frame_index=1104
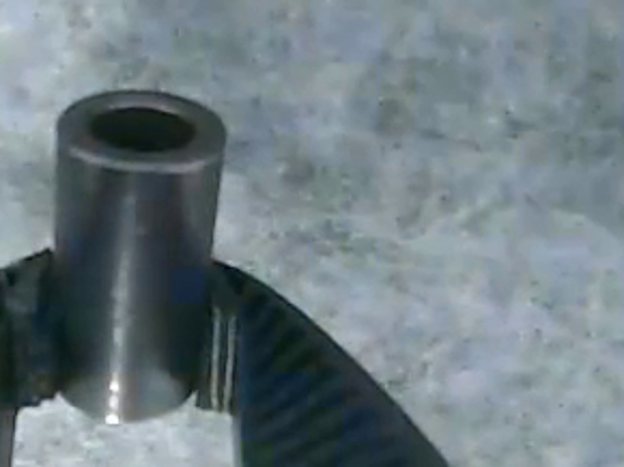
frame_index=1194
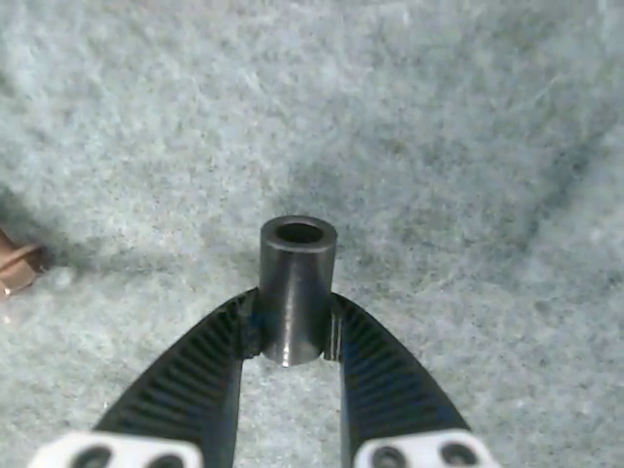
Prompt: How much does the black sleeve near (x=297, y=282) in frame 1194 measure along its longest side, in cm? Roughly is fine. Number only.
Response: 4

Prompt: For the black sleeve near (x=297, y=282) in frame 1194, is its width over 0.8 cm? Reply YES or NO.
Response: YES

